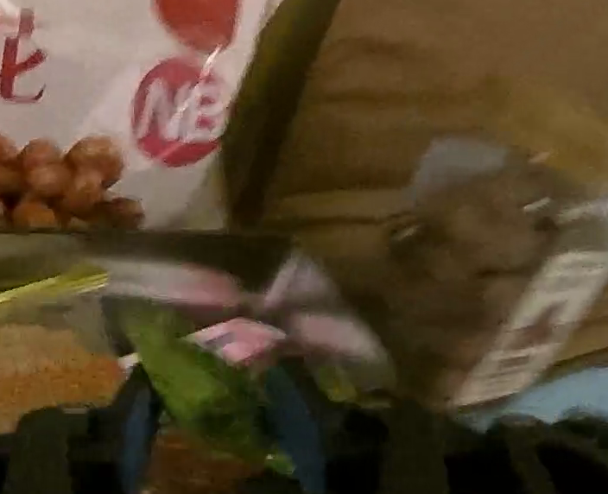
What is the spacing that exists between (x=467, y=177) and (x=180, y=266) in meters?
0.14

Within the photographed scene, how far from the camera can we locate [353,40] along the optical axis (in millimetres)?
333

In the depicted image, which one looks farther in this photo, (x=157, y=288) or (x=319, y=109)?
(x=319, y=109)

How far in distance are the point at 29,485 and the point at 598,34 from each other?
458mm

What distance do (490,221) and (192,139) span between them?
13.3 cm

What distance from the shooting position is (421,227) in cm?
32.4

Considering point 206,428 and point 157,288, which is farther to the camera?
point 157,288

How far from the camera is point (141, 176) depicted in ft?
0.78

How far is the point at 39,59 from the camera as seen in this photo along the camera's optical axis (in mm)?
202

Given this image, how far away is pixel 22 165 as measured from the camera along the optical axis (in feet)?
0.69

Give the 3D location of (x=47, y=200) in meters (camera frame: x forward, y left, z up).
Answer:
(0.221, 0.093, 0.017)

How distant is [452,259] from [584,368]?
204 mm

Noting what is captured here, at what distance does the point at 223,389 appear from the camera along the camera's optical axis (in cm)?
15.1

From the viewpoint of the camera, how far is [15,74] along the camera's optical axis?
198mm

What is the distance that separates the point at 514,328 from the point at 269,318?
11.2 cm

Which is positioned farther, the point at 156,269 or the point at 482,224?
the point at 482,224

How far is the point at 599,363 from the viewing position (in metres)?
0.44

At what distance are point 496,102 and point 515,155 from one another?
0.03 metres

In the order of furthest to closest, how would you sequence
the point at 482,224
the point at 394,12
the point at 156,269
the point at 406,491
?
1. the point at 394,12
2. the point at 482,224
3. the point at 156,269
4. the point at 406,491

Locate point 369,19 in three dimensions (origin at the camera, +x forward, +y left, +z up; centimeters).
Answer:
(32.8, -3.7, 12.0)

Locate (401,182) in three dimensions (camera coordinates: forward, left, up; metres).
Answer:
(0.419, -0.064, 0.042)

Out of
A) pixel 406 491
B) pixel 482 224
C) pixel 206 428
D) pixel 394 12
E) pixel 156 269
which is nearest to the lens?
pixel 406 491

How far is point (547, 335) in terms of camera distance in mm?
306
